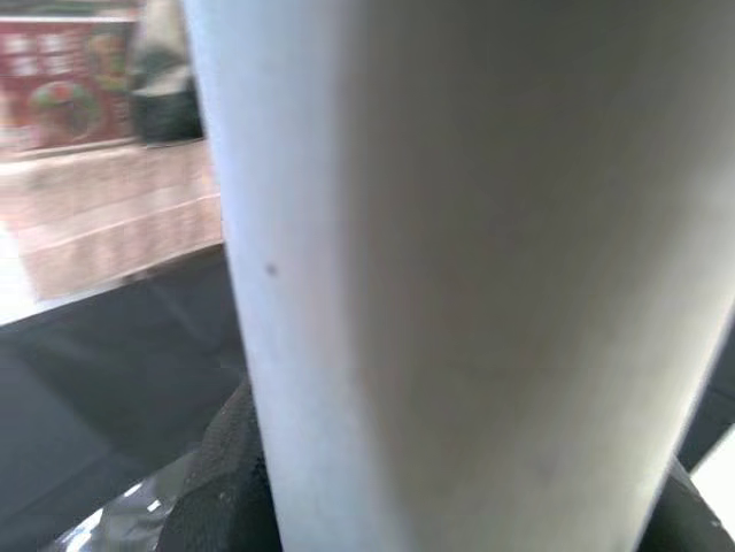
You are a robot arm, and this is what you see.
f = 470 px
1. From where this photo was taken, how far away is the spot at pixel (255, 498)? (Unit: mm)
62 mm.
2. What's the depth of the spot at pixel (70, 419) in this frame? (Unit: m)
0.325 m.
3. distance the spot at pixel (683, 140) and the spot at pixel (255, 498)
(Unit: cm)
6.5 cm.
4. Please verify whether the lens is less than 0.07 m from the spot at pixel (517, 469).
Yes.
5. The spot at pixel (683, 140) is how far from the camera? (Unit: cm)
4.3 cm.
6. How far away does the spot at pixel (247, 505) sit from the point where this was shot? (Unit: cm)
6.1 cm.
